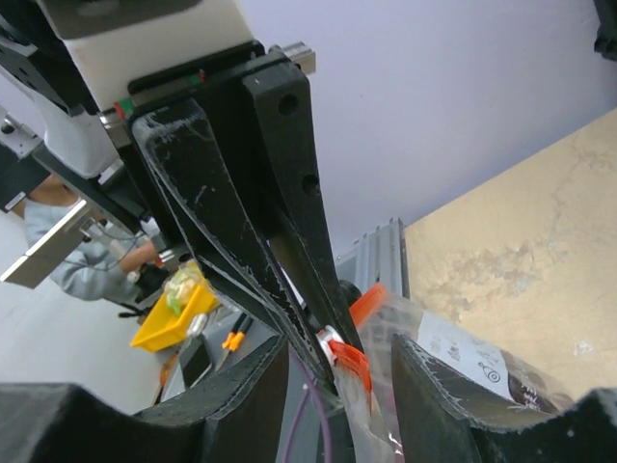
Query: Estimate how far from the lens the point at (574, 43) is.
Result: The depth is 53.1 cm.
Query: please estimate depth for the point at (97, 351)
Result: Looks like 259.4 cm.
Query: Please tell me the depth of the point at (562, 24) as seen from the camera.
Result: Close to 52.2 cm.
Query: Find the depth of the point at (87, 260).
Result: Its depth is about 163.9 cm.
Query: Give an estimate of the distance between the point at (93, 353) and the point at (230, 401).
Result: Approximately 287.9 cm.
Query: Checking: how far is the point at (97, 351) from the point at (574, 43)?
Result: It comes to 279.4 cm.
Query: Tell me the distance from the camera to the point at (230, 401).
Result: Around 7.8 cm.
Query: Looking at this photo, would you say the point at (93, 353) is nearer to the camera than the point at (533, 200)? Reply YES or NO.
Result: NO
